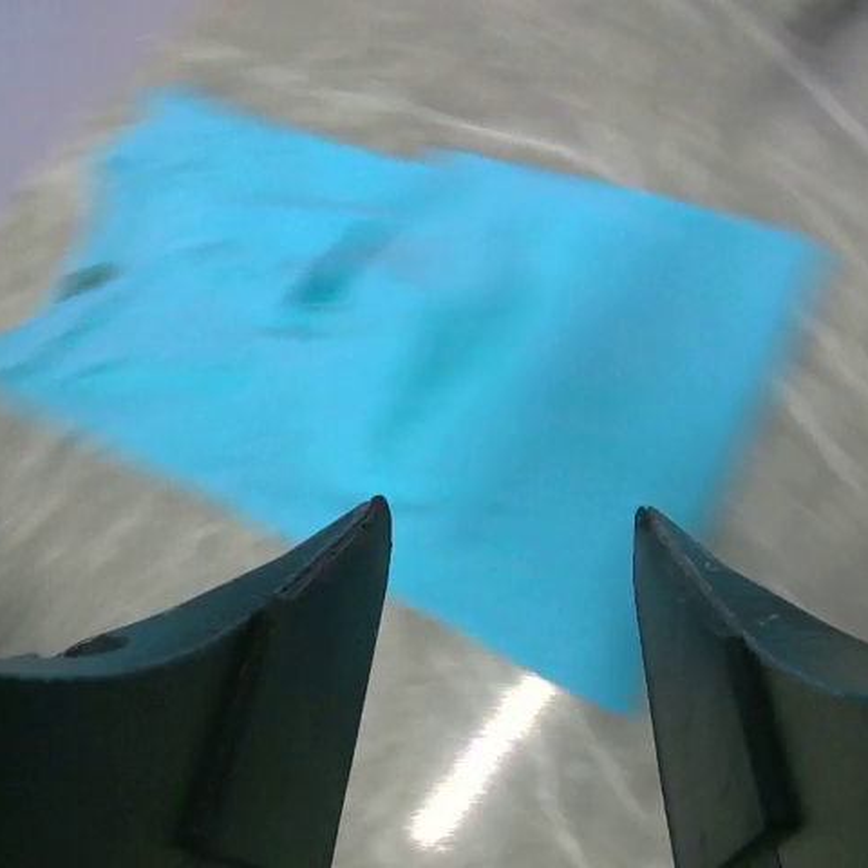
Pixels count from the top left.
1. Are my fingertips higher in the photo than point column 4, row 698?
Yep
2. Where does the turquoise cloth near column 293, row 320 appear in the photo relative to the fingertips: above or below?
Above
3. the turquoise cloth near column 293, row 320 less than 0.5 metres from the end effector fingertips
Yep
